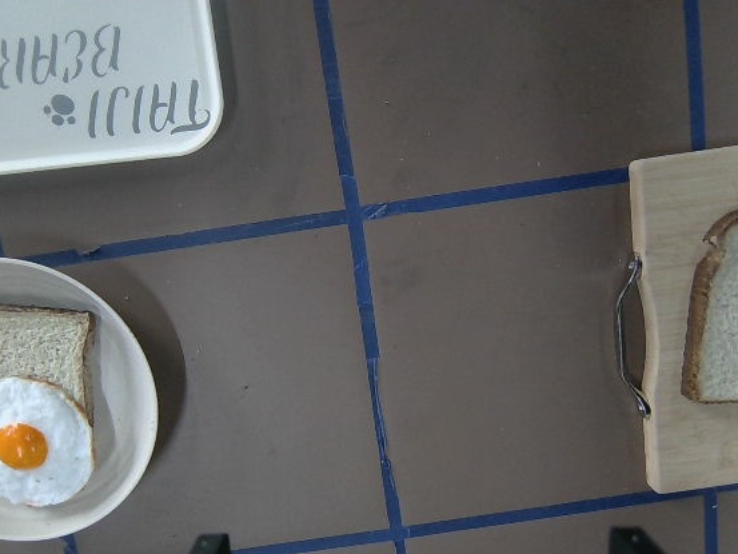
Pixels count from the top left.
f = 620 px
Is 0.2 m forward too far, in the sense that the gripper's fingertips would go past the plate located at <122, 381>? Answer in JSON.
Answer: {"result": false}
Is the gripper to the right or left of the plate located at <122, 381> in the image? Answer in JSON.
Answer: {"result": "right"}
